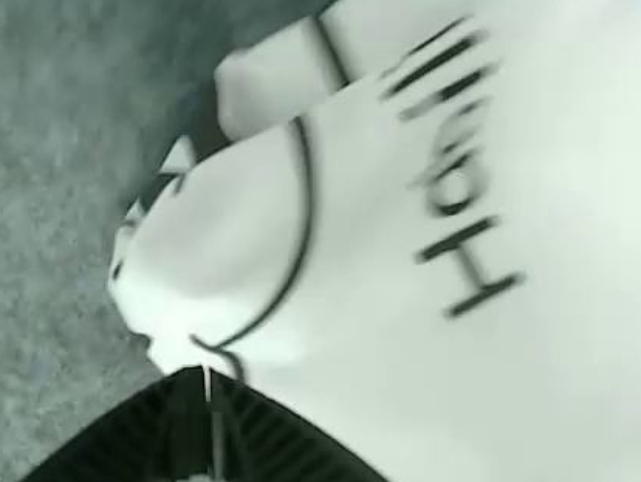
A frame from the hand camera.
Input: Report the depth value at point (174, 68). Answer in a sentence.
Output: Point (174, 68) sits 15.2cm from the camera.
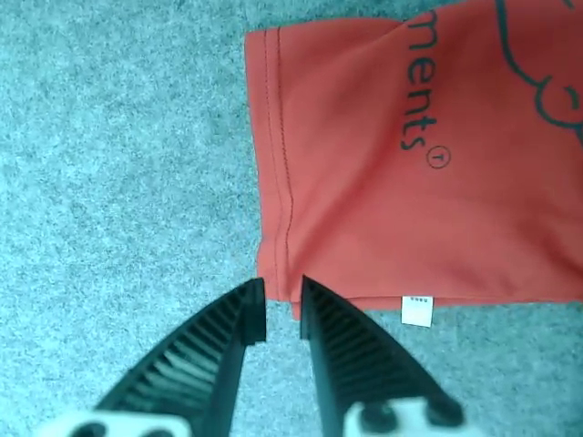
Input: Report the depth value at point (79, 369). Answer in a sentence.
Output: Point (79, 369) sits 27.8cm from the camera.
